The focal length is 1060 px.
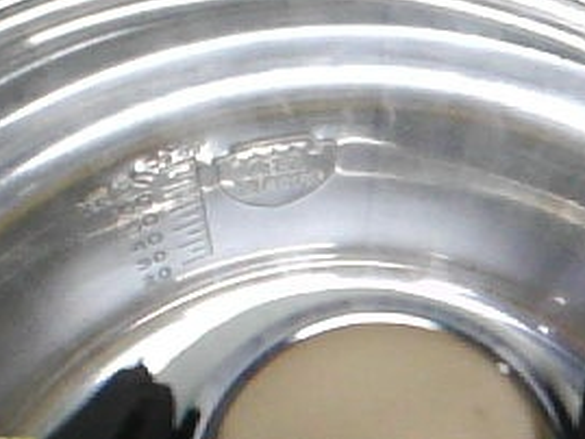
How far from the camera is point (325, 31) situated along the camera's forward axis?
0.22 meters

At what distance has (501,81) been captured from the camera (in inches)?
8.71

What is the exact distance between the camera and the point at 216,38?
21.9 cm

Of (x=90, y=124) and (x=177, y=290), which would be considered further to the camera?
(x=177, y=290)

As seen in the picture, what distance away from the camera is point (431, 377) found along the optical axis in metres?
0.11

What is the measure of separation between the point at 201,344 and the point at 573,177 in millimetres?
89

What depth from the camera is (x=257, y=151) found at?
0.23m

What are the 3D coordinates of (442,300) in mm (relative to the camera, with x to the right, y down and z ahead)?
(35, 19, 248)

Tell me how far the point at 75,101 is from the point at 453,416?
12.8cm

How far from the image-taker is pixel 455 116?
0.22 m

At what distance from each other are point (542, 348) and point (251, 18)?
98mm

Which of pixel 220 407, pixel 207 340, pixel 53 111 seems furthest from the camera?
pixel 207 340

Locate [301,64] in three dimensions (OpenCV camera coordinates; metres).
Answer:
(0.002, -0.032, 0.221)

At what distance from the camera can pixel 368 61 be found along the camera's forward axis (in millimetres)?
222

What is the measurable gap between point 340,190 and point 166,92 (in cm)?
4.4

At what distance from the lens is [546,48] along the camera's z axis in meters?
0.22

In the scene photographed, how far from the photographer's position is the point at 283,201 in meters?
0.24

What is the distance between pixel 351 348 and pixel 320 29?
119mm

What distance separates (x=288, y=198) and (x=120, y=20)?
5.2 centimetres

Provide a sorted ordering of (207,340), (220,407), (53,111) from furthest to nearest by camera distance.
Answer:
1. (207,340)
2. (53,111)
3. (220,407)

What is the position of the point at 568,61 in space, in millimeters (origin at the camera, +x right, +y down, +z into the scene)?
(58, -33, 219)
